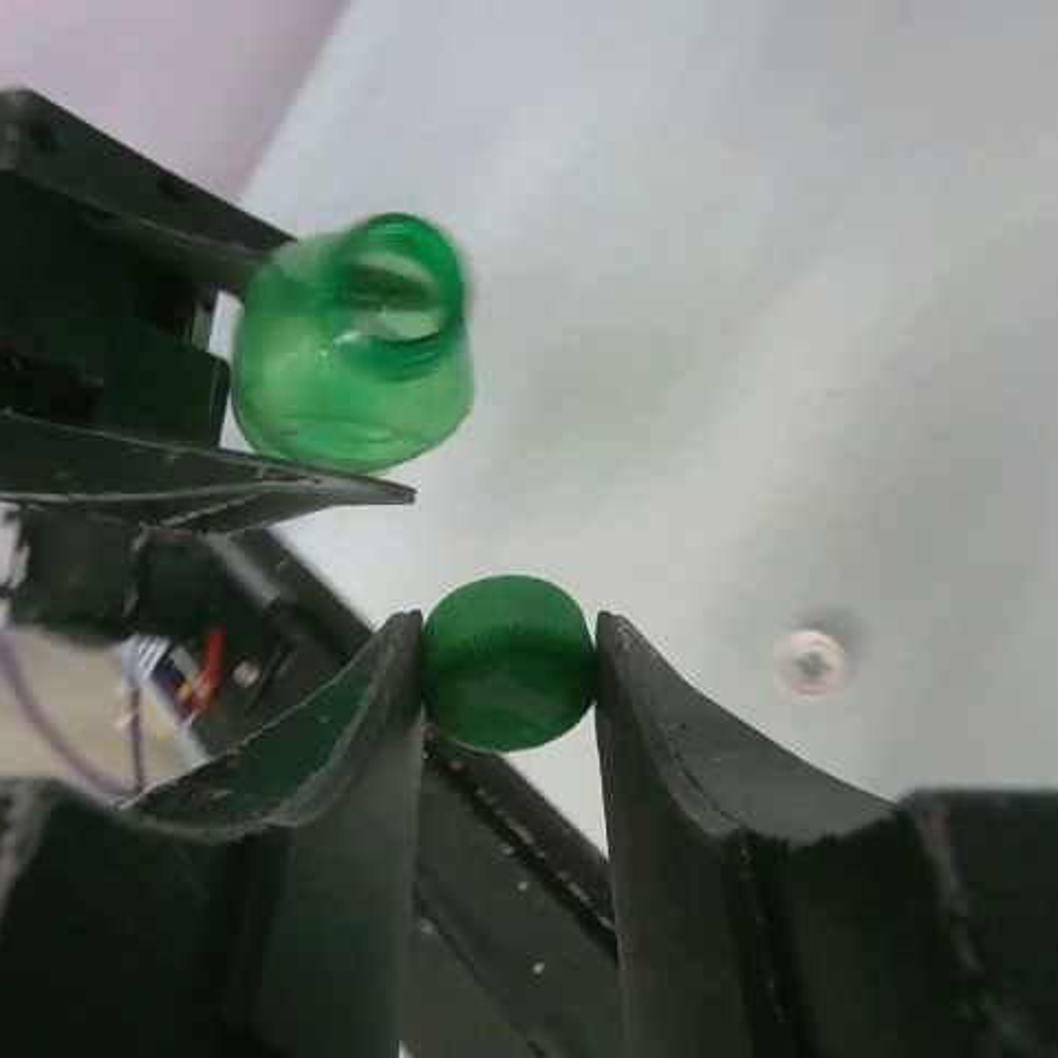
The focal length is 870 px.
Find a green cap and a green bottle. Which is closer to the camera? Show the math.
Green cap: pixel (512, 655), depth: about 12.9 cm
Green bottle: pixel (355, 380), depth: about 18.7 cm
Compare the depths: 12.9 < 18.7
Closer to the camera: green cap
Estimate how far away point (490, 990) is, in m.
0.429
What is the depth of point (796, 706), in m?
0.383
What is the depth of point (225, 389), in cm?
29.4
